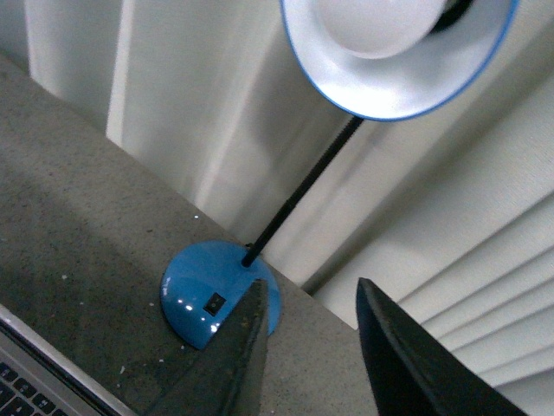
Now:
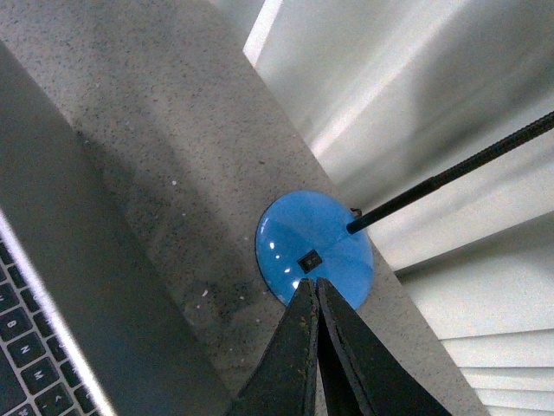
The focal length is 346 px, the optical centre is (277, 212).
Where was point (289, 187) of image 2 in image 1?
[182, 244]
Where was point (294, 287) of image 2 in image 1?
[211, 331]
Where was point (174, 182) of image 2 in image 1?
[64, 276]
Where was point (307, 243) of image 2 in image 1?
[210, 288]
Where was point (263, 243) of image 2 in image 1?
[169, 302]
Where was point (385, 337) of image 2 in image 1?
[307, 346]
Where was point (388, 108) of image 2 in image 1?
[241, 154]
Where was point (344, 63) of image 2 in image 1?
[199, 125]
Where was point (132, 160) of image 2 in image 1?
[12, 270]
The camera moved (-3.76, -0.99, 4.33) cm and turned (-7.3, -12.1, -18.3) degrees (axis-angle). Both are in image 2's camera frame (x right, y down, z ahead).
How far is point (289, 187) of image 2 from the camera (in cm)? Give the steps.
Same point in image 1: (182, 244)
Lens distortion: small
Without the rotation = (182, 244) rotated by (7.3, 12.1, 18.3) degrees = (258, 181)
Parallax in x = 258 − 289 = -31 px
Pixels from centre = 258 − 277 = -19 px
Depth = (focal length × move right − pixels from centre × move ahead) / parallax = (346 × (-3.76) − (-19) × 4.33) / (-31) = (-1300.96 − (-82.27)) / (-31) = -1218.69 / (-31) = 39.3 cm
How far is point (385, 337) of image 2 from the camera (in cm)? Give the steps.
Same point in image 1: (307, 346)
Lens distortion: small
Without the rotation = (307, 346) rotated by (7.3, 12.1, 18.3) degrees = (342, 315)
Parallax in x = 342 − 385 = -43 px
Pixels from centre = 342 − 277 = 65 px
Depth = (focal length × move right − pixels from centre × move ahead) / parallax = (346 × (-3.76) − 65 × 4.33) / (-43) = (-1300.96 − 281.45) / (-43) = -1582.41 / (-43) = 36.8 cm
